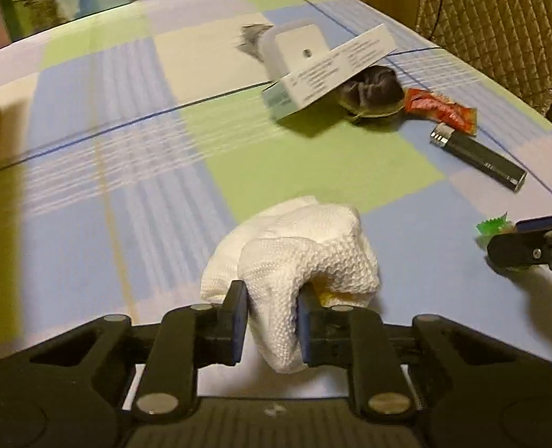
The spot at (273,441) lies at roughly 5.5 centimeters from the camera.
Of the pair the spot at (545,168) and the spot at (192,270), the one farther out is the spot at (545,168).
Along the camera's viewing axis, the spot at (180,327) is 9.3 centimeters out.
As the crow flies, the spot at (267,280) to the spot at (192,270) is 9.7 centimeters.
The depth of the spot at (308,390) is 17.6 centimeters.
